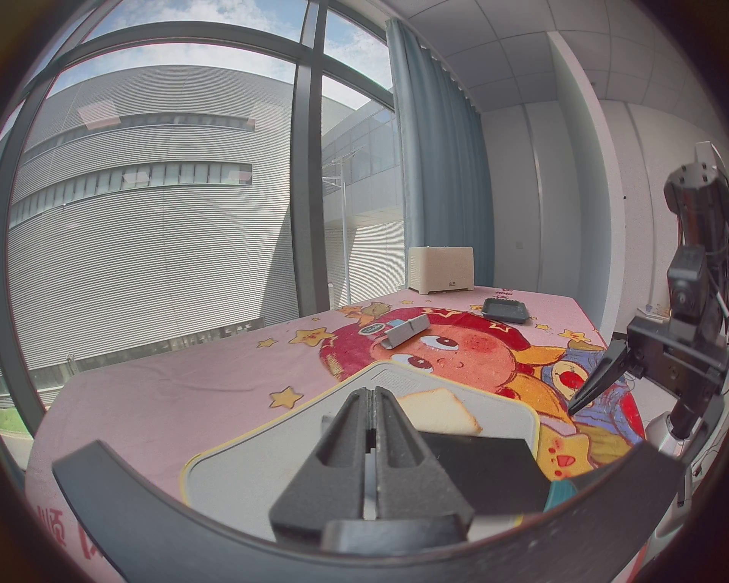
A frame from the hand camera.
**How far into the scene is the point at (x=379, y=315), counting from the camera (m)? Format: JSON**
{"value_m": 0.469}

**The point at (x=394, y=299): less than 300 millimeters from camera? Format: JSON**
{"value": false}

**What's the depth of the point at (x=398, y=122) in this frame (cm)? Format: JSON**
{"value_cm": 97.6}

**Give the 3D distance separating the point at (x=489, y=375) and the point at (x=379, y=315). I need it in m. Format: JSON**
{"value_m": 0.290}

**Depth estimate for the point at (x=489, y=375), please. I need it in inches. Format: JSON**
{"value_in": 8.2}

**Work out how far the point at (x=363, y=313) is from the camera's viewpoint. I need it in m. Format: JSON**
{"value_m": 0.486}

